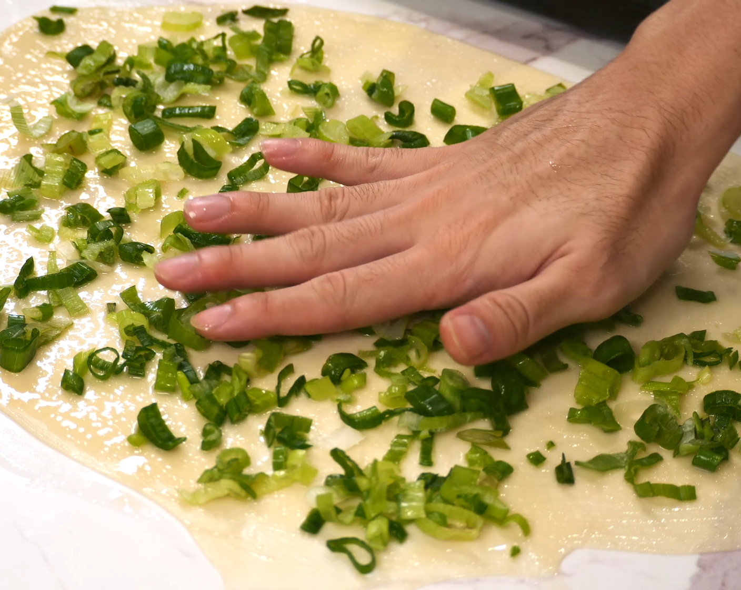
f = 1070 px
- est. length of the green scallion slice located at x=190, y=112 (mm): 19
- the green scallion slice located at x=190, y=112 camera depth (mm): 381
